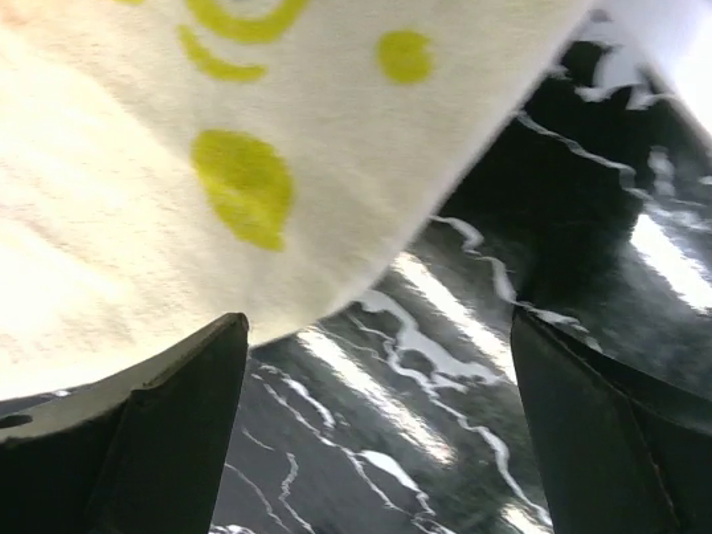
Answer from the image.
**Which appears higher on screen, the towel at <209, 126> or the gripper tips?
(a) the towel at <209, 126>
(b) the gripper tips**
(a) the towel at <209, 126>

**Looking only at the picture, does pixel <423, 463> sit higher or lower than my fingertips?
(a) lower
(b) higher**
(a) lower

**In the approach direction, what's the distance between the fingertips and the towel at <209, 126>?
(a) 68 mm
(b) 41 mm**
(b) 41 mm

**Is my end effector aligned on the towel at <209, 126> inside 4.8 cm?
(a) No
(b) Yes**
(a) No

